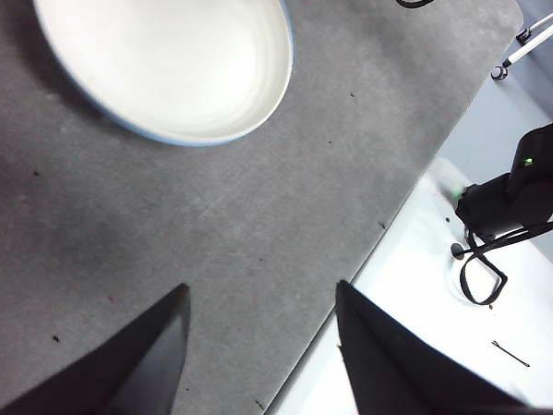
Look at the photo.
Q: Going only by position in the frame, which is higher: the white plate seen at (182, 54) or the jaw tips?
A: the white plate seen at (182, 54)
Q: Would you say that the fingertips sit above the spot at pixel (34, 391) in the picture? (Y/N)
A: Y
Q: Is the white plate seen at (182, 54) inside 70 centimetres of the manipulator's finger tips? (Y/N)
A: Y
